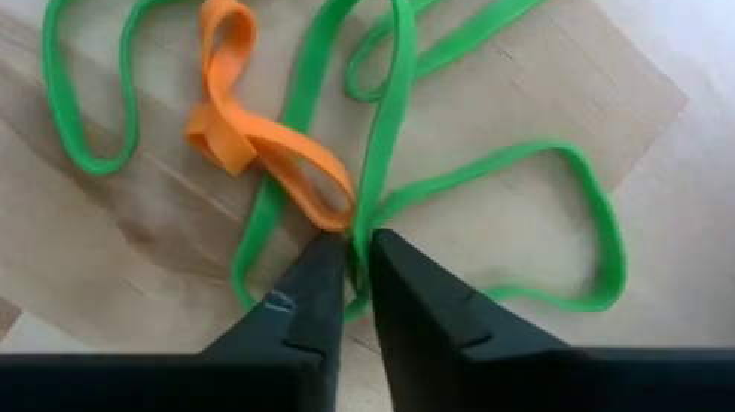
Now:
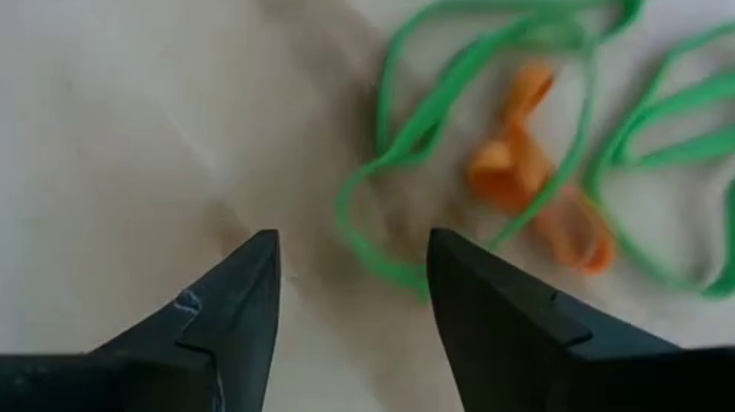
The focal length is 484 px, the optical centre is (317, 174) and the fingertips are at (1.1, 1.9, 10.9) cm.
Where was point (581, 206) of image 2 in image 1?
[322, 164]
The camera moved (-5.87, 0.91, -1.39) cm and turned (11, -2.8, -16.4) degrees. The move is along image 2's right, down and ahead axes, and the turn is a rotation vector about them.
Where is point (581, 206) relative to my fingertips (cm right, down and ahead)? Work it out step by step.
Same point in image 1: (322, 164)
Lens distortion: small
Corrected for the turn = (322, 164) rotated by (-11, 2.8, 16.4) degrees = (335, 262)
Shift in x = 335 − 581 = -246 px
Pixels from centre = 335 − 317 = 18 px
Depth = (focal length × move right − pixels from centre × move ahead) / shift = (484 × (-5.87) − 18 × (-1.39)) / (-246) = (-2841.08 − (-25.02)) / (-246) = -2816.06 / (-246) = 11.4 cm
Right of the camera = (x − centre x) × depth / focal length = (581 − 317) × 11.4 / 484 = 6.2 cm
Down from the camera = (y − centre y) × depth / focal length = (206 − 174) × 11.4 / 484 = 0.8 cm
Offset = (right, down, depth) − fingertips = (6.2, 0.8, 11.4) − (1.1, 1.9, 10.9) = (5.1, -1.1, 0.5) cm
Would the fingertips close on that exact spot? no
